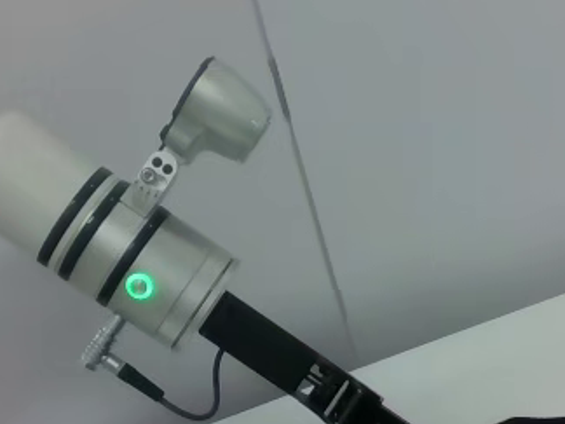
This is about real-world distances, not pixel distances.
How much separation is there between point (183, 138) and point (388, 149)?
0.320m

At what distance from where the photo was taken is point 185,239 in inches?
19.47

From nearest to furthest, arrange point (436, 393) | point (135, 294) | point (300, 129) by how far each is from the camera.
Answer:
point (135, 294)
point (436, 393)
point (300, 129)

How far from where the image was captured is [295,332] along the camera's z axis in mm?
815

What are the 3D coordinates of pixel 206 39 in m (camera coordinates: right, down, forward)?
(-0.053, -0.122, 0.756)

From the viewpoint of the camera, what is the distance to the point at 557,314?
2.451ft

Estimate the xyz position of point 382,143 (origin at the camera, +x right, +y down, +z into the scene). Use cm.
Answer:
(7.6, -5.1, 79.8)

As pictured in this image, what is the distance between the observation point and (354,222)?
807mm

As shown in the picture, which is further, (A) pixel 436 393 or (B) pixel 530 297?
(B) pixel 530 297

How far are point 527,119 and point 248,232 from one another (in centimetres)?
23.2

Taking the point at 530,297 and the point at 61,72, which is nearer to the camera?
the point at 61,72

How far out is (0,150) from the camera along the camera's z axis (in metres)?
0.489

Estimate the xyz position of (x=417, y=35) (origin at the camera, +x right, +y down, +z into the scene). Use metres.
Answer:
(0.100, -0.130, 0.785)

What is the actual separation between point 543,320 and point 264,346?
0.316 metres

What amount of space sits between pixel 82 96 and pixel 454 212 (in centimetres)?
29.4

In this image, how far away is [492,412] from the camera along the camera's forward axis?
2.072 ft

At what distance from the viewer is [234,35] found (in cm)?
75.9

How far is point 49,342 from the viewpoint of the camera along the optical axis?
2.480 feet

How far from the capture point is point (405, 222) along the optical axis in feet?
2.672

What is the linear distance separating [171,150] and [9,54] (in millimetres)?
265

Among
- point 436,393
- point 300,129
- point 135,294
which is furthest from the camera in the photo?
point 300,129

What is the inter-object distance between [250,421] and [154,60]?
26.1 centimetres

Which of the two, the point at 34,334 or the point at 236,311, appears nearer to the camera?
the point at 236,311
